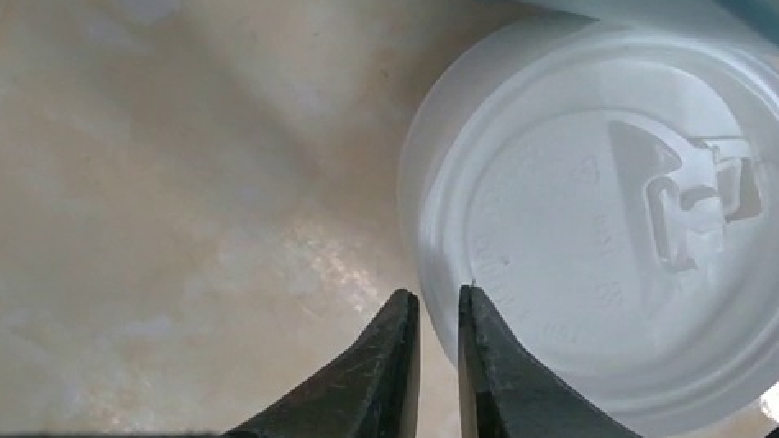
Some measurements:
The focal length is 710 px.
fingertips—the white lid distance? -> 49mm
